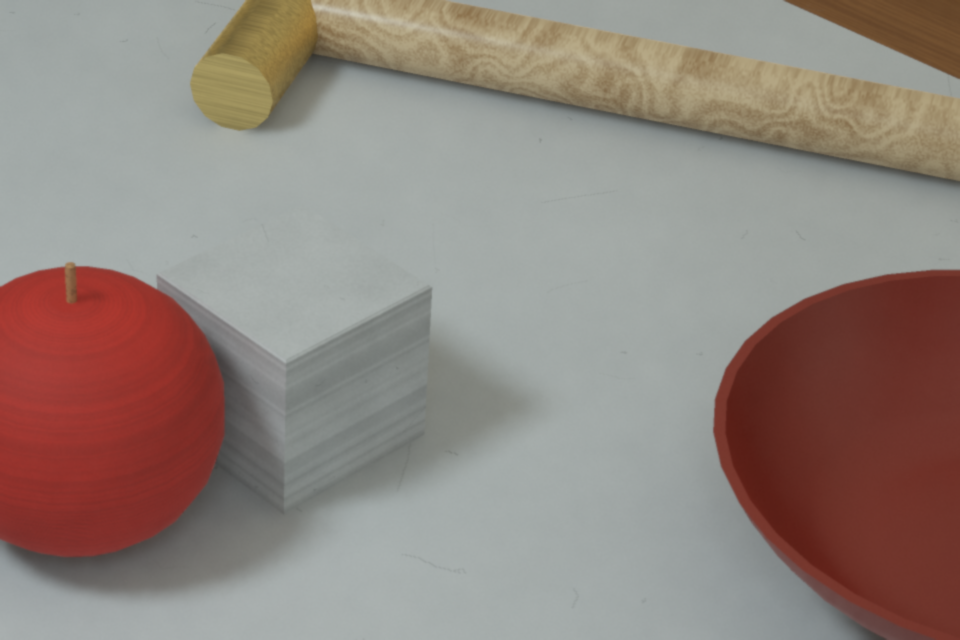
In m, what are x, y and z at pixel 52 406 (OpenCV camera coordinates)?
(-0.098, 0.020, 0.591)

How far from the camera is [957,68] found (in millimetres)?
2124

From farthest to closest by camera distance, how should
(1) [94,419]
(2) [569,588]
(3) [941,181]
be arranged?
(3) [941,181] > (2) [569,588] > (1) [94,419]

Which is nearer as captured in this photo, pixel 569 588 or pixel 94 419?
pixel 94 419

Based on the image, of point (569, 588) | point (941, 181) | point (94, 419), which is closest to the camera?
point (94, 419)

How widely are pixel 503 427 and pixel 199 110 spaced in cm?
17.9

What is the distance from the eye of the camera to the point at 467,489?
2.174 ft

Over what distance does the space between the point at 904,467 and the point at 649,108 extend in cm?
17.5

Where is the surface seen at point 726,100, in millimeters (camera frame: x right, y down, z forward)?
(76, -67, 792)

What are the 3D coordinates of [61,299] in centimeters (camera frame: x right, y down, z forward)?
(-9.9, -0.5, 60.7)

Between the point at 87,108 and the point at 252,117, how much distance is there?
5.3 cm

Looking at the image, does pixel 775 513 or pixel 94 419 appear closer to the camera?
pixel 94 419

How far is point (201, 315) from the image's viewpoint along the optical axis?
0.640 meters

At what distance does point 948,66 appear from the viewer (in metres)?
2.126

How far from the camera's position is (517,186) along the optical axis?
77.9 centimetres

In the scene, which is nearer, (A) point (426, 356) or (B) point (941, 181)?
(A) point (426, 356)

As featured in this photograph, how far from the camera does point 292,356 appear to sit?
2.043 ft

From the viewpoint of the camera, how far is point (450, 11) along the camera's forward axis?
812mm

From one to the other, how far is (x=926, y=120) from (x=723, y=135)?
0.066 meters

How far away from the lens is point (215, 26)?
847 mm

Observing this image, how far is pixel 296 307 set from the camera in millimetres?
639

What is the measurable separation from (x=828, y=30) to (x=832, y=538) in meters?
0.269

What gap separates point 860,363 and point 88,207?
0.763ft
